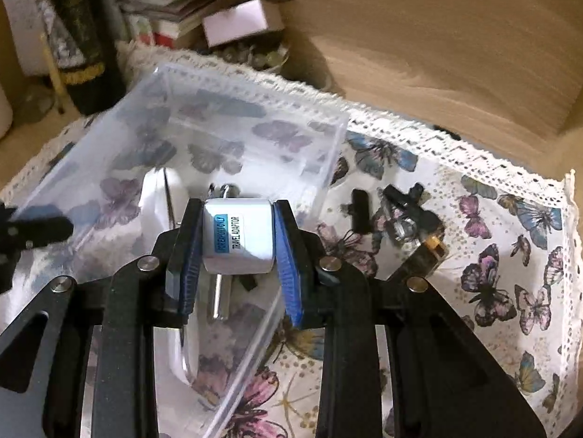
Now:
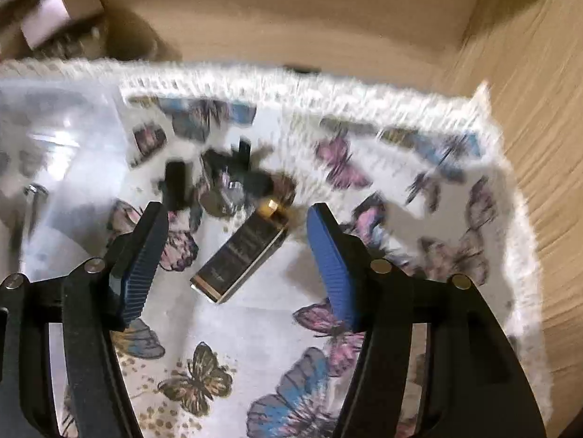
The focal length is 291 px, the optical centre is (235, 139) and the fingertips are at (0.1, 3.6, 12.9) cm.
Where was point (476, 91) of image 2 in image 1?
[565, 176]
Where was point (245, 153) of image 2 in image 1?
[418, 195]
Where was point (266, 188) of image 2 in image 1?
[434, 226]
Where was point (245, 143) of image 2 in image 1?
[420, 187]
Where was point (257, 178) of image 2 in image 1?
[428, 217]
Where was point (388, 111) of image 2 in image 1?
[506, 180]
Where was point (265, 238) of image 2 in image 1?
[429, 265]
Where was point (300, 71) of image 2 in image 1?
[451, 133]
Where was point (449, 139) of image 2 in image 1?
[541, 211]
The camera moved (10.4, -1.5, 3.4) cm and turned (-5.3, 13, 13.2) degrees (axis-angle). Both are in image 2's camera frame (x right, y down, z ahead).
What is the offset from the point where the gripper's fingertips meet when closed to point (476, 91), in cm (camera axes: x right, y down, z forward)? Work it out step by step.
Same point in image 1: (565, 176)
Lens distortion: too large to triangulate
Estimated depth: about 20.9 cm
Right of the camera: about 23.7 cm
Down from the camera: about -4.7 cm
Offset = (right, down, depth) - fingertips = (23.7, -4.7, 20.9) - (0.1, 3.6, 12.9) = (23.6, -8.3, 8.0) cm
Is that point where the fingertips would close? no
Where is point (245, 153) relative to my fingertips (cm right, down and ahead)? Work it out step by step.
Same point in image 1: (418, 195)
Lens distortion: too large to triangulate
Estimated depth: about 21.2 cm
Right of the camera = (x - centre x) * depth / focal length = (245 - 235) * 21.2 / 291 = 0.7 cm
Down from the camera = (y - centre y) * depth / focal length = (153 - 139) * 21.2 / 291 = 1.0 cm
Offset = (right, down, depth) - fingertips = (0.7, 1.0, 21.2) - (0.1, 3.6, 12.9) = (0.6, -2.6, 8.3) cm
Is that point where the fingertips would close? no
